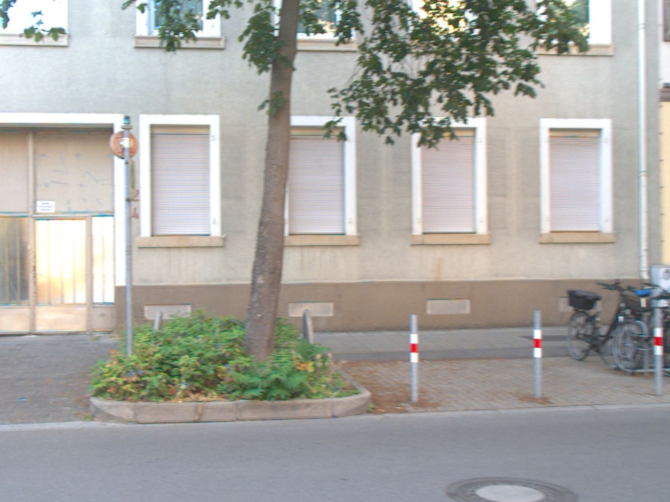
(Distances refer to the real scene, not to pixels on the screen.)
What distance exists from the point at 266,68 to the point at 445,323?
794 centimetres

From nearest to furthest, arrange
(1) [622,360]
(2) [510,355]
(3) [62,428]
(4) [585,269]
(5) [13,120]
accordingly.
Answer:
(3) [62,428]
(1) [622,360]
(2) [510,355]
(5) [13,120]
(4) [585,269]

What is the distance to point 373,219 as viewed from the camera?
1545 centimetres

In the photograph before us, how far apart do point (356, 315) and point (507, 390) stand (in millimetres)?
5676

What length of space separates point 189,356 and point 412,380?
3.32 m

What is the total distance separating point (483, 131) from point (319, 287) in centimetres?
423

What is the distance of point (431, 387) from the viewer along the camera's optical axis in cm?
1022

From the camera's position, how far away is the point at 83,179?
15.2 m

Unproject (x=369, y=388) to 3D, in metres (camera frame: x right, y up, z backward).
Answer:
(0.39, -1.48, -9.38)

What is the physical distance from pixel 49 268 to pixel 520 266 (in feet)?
28.9

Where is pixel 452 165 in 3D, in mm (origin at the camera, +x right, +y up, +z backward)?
(2238, 1560, -15907)

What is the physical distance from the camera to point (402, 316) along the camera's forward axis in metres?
15.5

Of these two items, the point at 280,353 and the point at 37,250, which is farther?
the point at 37,250

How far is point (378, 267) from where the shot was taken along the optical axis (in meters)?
15.5

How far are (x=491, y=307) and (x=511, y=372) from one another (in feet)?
14.4

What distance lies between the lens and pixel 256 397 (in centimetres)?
857

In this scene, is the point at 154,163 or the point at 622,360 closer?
the point at 622,360

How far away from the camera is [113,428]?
788 cm

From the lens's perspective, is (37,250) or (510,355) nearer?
(510,355)

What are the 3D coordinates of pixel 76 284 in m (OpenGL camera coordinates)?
(-4.81, -0.59, -15.17)

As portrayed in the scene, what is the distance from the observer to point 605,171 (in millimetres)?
16264

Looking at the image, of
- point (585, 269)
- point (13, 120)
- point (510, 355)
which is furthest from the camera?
point (585, 269)

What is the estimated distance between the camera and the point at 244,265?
592 inches
